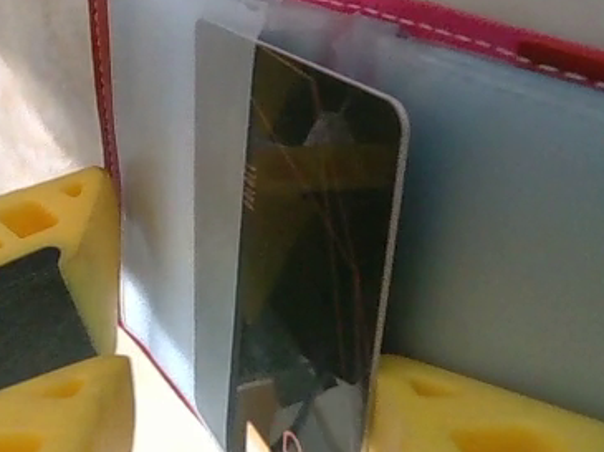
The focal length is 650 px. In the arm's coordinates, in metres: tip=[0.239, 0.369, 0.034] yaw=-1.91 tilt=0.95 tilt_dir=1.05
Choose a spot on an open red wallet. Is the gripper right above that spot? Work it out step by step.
Open red wallet: pixel (575, 217)
Where the gripper would land: (299, 362)
Error right in the image ≈ 0.034 m
Error up in the image ≈ 0.033 m
Image right, in the arm's axes = (cos(yaw), sin(yaw)) = (cos(-1.91), sin(-1.91)) = (-0.333, -0.943)
Image up, in the arm's axes = (-sin(yaw), cos(yaw)) = (0.943, -0.333)
Move = error right · image right + error up · image up = 0.034 · (-0.333, -0.943) + 0.033 · (0.943, -0.333) = (0.020, -0.043) m
New position = tip + move = (0.239, 0.369) + (0.020, -0.043) = (0.259, 0.326) m
Length of the move = √(0.020² + (-0.043)²) = 0.047 m
Lined up (within 0.02 m)? 0.047 ≥ 0.02, so no
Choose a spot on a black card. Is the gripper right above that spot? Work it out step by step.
Black card: pixel (318, 235)
Where the gripper would land: (299, 362)
Error right in the image ≈ 0.004 m
Error up in the image ≈ 0.023 m
Image right, in the arm's axes = (cos(yaw), sin(yaw)) = (cos(-1.91), sin(-1.91)) = (-0.333, -0.943)
Image up, in the arm's axes = (-sin(yaw), cos(yaw)) = (0.943, -0.333)
Move = error right · image right + error up · image up = 0.004 · (-0.333, -0.943) + 0.023 · (0.943, -0.333) = (0.020, -0.011) m
New position = tip + move = (0.239, 0.369) + (0.020, -0.011) = (0.259, 0.358) m
Length of the move = √(0.020² + (-0.011)²) = 0.023 m
Lined up (within 0.02 m)? 0.023 ≥ 0.02, so no
